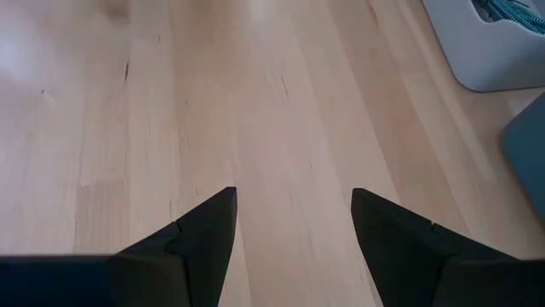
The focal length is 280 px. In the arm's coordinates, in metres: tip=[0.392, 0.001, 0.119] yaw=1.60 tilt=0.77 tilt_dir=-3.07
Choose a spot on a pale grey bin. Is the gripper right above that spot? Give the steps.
Pale grey bin: at (495, 50)
Going straight down, the gripper lands at: (290, 237)
Error right in the picture ≈ 0.179 m
Error up in the picture ≈ 0.151 m
Picture right, in the arm's axes = (cos(yaw), sin(yaw)) = (cos(1.60), sin(1.60)) = (-0.029, 1.000)
Picture up, in the arm's axes = (-sin(yaw), cos(yaw)) = (-1.000, -0.029)
Move = error right × picture right + error up × picture up = 0.179 × (-0.029, 1.000) + 0.151 × (-1.000, -0.029) = (-0.156, 0.175) m
Goal = tip + move = (0.392, 0.001) + (-0.156, 0.175) = (0.236, 0.176) m
Distance to move = √((-0.156)² + 0.175²) = 0.234 m
Lined up (within 0.02 m)? 0.234 ≥ 0.02, so no
